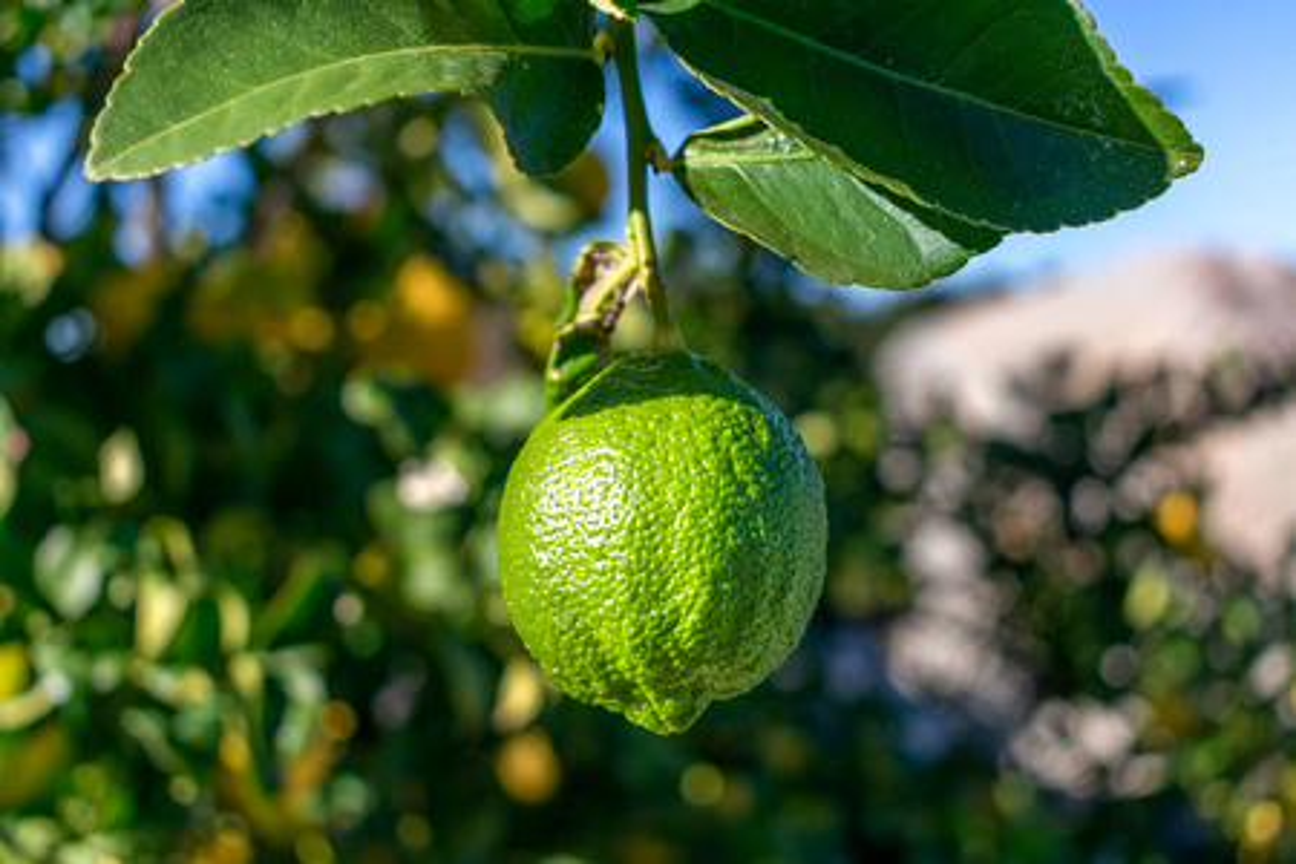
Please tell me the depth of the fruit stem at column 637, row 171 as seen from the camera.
Approx. 32.0 cm

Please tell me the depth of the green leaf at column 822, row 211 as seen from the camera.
Approx. 31.6 cm

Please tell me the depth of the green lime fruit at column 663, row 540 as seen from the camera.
Approx. 31.2 cm

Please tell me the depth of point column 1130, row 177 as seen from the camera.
Approx. 28.8 cm

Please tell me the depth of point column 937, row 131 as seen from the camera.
Approx. 29.4 cm

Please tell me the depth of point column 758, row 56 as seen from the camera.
Approx. 29.5 cm

